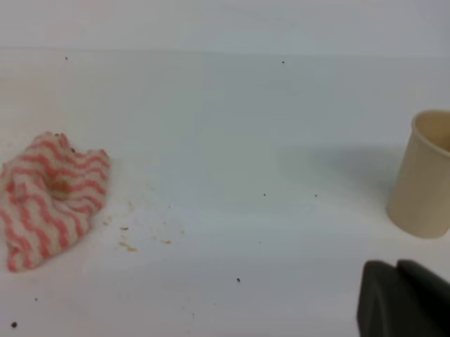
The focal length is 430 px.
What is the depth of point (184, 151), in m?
0.41
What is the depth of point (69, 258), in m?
0.30
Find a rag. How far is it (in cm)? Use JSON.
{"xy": [49, 200], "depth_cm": 30.4}
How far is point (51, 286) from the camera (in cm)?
28.2
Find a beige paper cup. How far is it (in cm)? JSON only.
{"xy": [425, 176], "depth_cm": 33.5}
